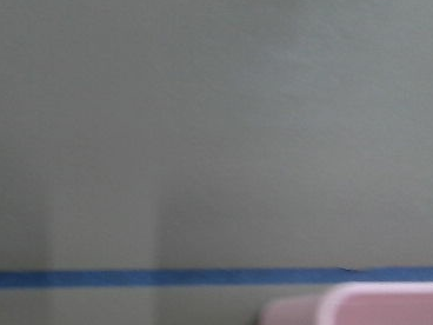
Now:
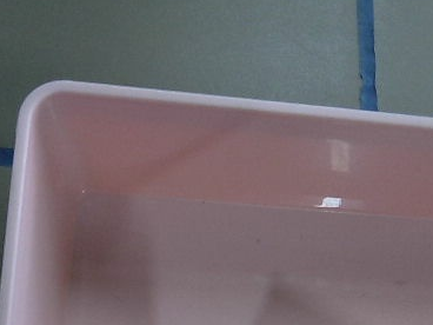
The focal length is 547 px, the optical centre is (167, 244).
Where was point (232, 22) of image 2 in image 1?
[408, 141]
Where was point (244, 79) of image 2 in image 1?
[423, 193]
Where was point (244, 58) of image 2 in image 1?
[421, 173]
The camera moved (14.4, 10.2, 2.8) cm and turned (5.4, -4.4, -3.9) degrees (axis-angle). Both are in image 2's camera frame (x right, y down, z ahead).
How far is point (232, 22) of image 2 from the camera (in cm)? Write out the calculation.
Match in image 1: (408, 141)
Lens distortion: small
Without the rotation = (408, 141) rotated by (-5.4, 4.4, 3.9) degrees = (462, 209)
Parallax in x = 462 - 232 = 230 px
Pixels from centre = 462 - 167 = 295 px
Depth = (focal length * move right - pixels from centre * move ahead) / parallax = (547 * 14.4 - 295 * 2.8) / 230 = (7876.8 - 826) / 230 = 7050.8 / 230 = 30.7 cm
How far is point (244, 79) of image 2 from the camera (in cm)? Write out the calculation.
Match in image 1: (423, 193)
Lens distortion: small
Without the rotation = (423, 193) rotated by (-5.4, 4.4, 3.9) degrees = (477, 263)
Parallax in x = 477 - 244 = 233 px
Pixels from centre = 477 - 167 = 310 px
Depth = (focal length * move right - pixels from centre * move ahead) / parallax = (547 * 14.4 - 310 * 2.8) / 233 = (7876.8 - 868) / 233 = 7008.8 / 233 = 30.1 cm
